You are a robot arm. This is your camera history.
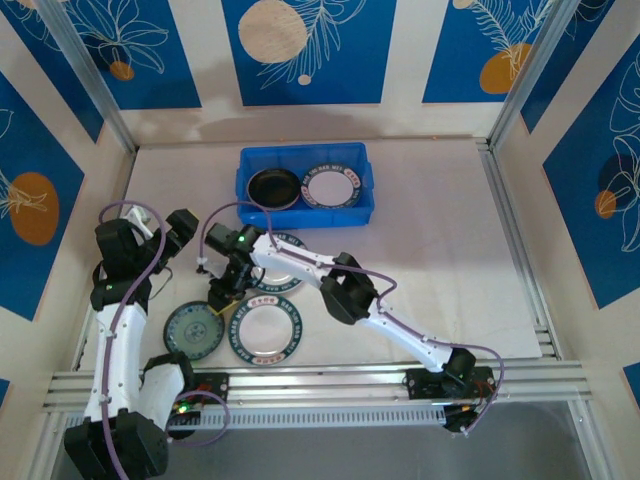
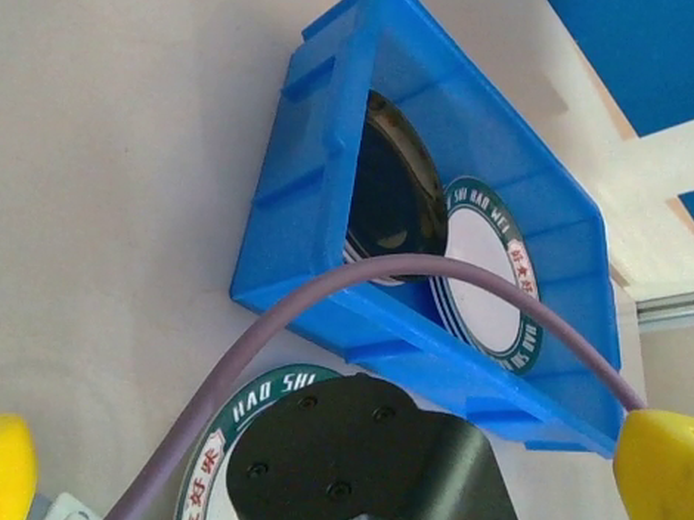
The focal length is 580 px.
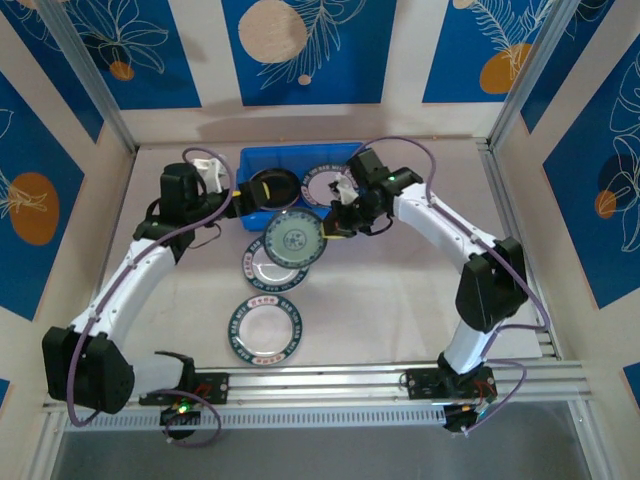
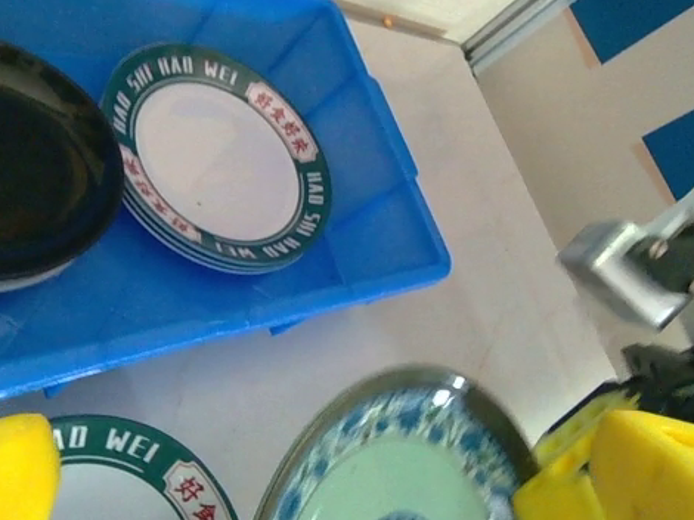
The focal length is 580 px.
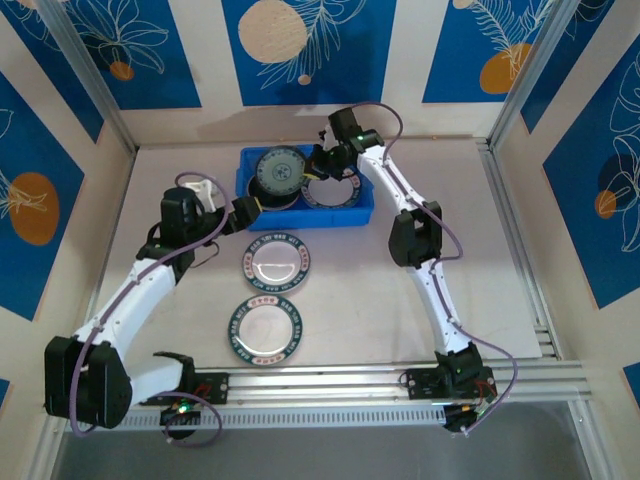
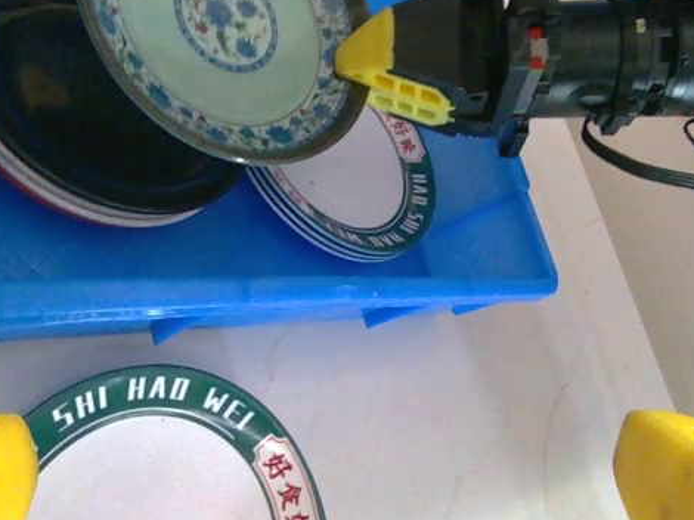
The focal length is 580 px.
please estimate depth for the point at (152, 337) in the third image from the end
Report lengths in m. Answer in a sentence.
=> The point at (152, 337) in the third image from the end is at a depth of 0.246m.
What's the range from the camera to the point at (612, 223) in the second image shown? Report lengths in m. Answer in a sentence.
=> The point at (612, 223) in the second image shown has a depth from the camera of 0.817m.
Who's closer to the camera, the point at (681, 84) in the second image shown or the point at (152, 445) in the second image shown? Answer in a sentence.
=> Comparing the point at (681, 84) in the second image shown and the point at (152, 445) in the second image shown, the smaller distance from the camera belongs to the point at (152, 445) in the second image shown.
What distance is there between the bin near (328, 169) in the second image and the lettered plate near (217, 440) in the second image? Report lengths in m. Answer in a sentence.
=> The distance separating the bin near (328, 169) in the second image and the lettered plate near (217, 440) in the second image is roughly 0.152m.
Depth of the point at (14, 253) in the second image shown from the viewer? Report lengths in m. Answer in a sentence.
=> The depth at the point at (14, 253) in the second image shown is 0.257m.
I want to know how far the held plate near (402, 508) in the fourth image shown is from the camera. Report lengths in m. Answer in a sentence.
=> Along the camera's viewing axis, the held plate near (402, 508) in the fourth image shown is 0.221m out.
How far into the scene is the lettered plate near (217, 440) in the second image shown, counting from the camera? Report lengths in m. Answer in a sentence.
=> The lettered plate near (217, 440) in the second image shown lies at roughly 0.301m from the camera.
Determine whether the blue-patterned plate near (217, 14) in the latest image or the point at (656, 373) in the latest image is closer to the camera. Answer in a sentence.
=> Comparing the blue-patterned plate near (217, 14) in the latest image and the point at (656, 373) in the latest image, the smaller distance from the camera belongs to the blue-patterned plate near (217, 14) in the latest image.
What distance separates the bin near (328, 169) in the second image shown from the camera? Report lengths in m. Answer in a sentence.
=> The bin near (328, 169) in the second image shown lies at roughly 0.303m from the camera.
